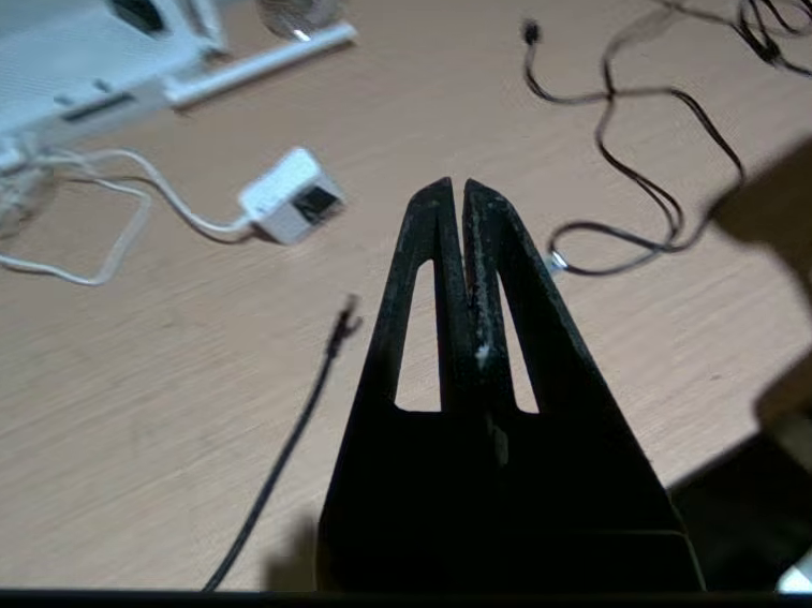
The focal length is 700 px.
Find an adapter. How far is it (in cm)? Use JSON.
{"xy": [290, 195], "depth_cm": 48.4}
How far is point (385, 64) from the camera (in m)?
0.657
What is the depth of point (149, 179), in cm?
56.9
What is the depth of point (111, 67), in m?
0.604
